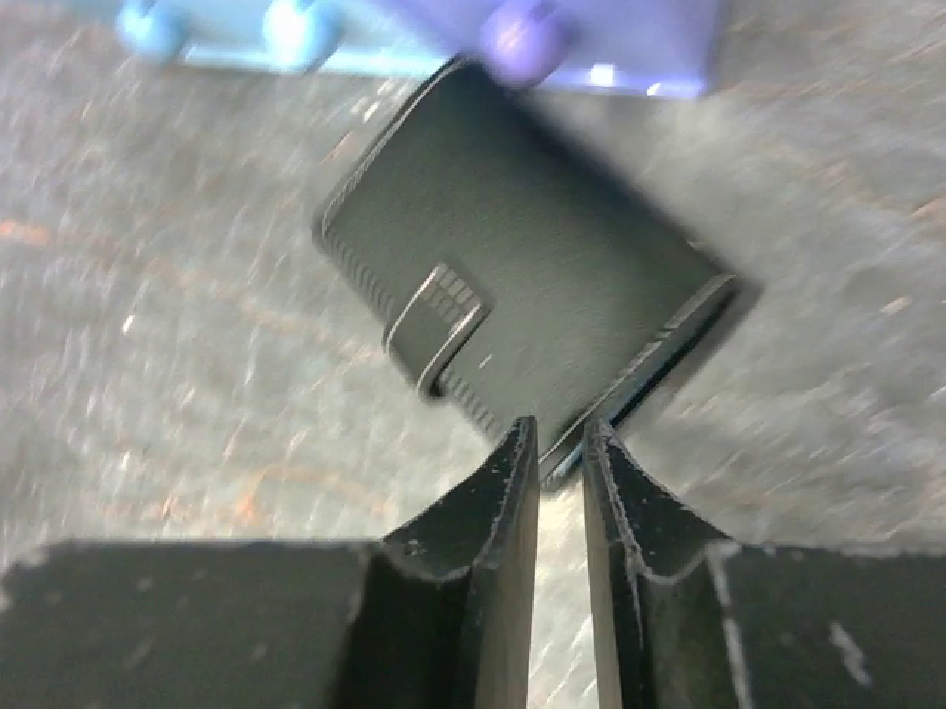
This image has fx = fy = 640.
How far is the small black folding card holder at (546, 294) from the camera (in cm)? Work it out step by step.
Actual size ≈ 7.9 cm
Opposite edges: (416, 390), (599, 165)
Size in pixels = √((599 - 416)² + (390 - 165)²) = 290 px
Distance from the camera = focal length · actual size / size in pixels = 640 · 7.9 / 290 = 17.4 cm
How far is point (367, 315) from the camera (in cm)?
21.6
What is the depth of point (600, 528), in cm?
8.8
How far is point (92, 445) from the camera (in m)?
0.28
